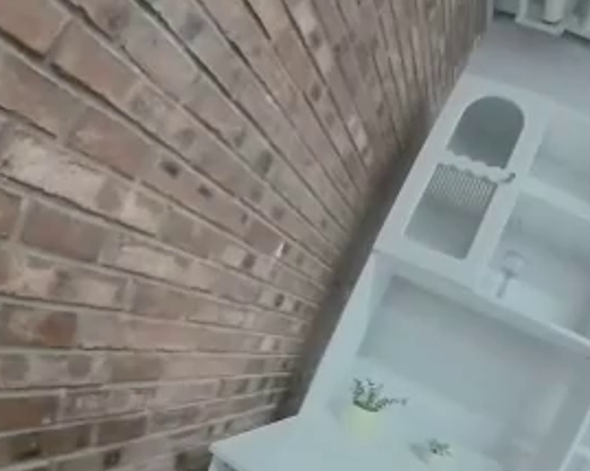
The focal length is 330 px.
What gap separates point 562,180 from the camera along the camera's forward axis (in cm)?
94.1

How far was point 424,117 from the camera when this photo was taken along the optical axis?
1199mm

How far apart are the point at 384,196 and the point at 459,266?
1.550 ft

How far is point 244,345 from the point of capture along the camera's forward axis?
765 mm

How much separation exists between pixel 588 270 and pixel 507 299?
29.5cm

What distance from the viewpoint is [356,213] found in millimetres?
1037

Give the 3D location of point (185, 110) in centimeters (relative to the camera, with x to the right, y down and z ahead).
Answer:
(-15.2, -17.4, 48.4)

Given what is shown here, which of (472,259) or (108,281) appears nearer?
(108,281)

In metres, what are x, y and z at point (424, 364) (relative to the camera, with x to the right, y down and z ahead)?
(0.408, 0.407, 0.952)

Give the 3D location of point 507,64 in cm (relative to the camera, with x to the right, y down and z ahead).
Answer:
(86.2, -83.1, 129.5)

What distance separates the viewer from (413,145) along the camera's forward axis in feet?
3.963

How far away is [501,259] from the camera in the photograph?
835 mm

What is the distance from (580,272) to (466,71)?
3.334ft

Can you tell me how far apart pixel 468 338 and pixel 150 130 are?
97.8 cm

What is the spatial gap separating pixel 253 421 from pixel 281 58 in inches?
35.28

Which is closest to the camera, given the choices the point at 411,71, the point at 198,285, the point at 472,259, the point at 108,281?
the point at 108,281

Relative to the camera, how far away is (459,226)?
0.805 metres

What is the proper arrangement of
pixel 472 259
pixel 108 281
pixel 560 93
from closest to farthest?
pixel 108 281 → pixel 472 259 → pixel 560 93

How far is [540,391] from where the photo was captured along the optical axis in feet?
2.478

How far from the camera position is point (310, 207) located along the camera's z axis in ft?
2.678

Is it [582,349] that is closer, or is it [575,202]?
[582,349]

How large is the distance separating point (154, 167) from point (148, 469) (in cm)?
56.3

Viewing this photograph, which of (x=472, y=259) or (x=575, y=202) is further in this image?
(x=575, y=202)
